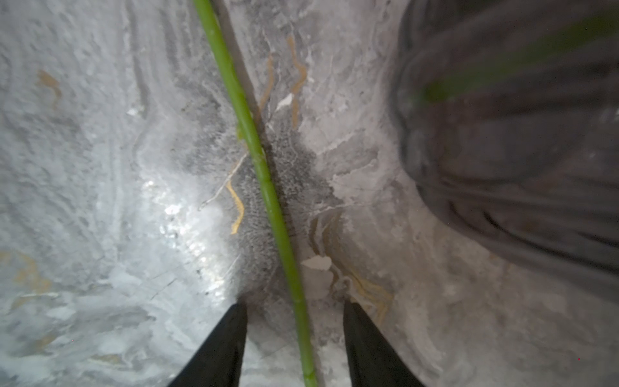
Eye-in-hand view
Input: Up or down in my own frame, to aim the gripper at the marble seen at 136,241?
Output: To aim directly at the marble seen at 136,241, the end effector must shift, in its own frame, up.
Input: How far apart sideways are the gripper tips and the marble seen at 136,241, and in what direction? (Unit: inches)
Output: For the marble seen at 136,241: 2.6 in to the left.
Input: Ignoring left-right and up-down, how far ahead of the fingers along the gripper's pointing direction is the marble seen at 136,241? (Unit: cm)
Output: 0.7 cm.
